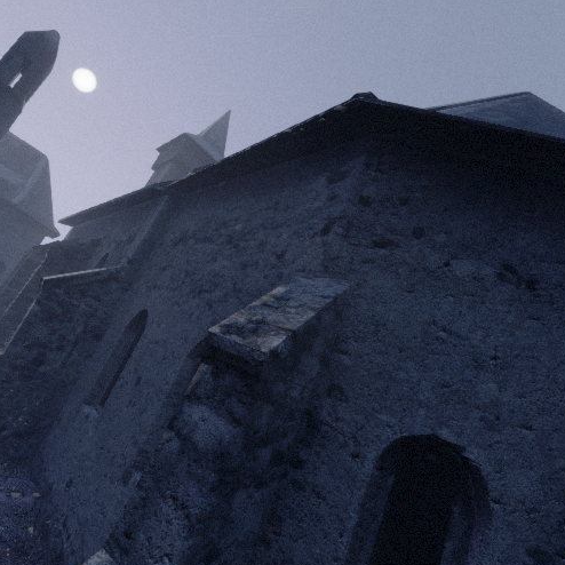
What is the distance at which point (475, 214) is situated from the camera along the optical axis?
4319 mm

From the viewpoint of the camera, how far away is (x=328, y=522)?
3464 mm

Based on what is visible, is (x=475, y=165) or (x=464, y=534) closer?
(x=464, y=534)

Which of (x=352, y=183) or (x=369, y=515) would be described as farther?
(x=352, y=183)

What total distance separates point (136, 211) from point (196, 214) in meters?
3.62

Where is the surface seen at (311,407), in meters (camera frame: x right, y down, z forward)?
(0.29, 1.27, 3.81)

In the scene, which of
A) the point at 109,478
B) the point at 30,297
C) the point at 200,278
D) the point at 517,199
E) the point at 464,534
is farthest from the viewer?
the point at 30,297

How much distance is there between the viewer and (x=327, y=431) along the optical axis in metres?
3.72

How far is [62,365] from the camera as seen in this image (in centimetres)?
787

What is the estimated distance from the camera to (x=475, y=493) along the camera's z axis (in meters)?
3.50

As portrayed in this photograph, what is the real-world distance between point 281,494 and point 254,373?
1517mm

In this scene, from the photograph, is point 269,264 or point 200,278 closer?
point 269,264

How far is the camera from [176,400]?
209 inches

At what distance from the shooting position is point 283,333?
3117 mm

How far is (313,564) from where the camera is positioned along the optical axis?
337cm

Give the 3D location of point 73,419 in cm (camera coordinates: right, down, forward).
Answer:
(-408, 265, 709)

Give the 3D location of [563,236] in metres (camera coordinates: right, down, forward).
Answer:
(3.08, -0.52, 4.13)

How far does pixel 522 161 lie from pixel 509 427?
9.68ft

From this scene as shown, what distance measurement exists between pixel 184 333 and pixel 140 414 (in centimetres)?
134

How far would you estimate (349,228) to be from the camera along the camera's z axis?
4.43m

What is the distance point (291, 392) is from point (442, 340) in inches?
67.6

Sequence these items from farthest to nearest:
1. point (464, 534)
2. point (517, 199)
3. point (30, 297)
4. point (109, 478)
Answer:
point (30, 297) > point (109, 478) > point (517, 199) > point (464, 534)

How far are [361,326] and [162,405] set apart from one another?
307cm
